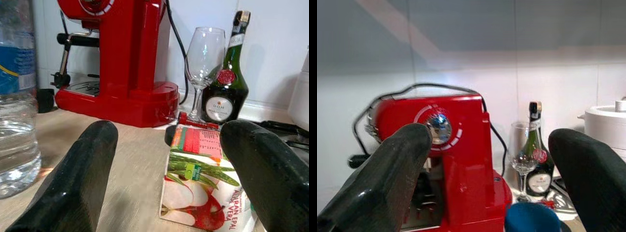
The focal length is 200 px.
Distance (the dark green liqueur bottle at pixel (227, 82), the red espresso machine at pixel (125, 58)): 214 millimeters
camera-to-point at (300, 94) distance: 339 millimeters
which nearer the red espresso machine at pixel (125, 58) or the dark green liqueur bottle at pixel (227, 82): the red espresso machine
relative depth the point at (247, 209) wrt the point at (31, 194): -28 millimeters
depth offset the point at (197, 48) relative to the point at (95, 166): 314 millimeters
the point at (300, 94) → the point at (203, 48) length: 188 millimeters
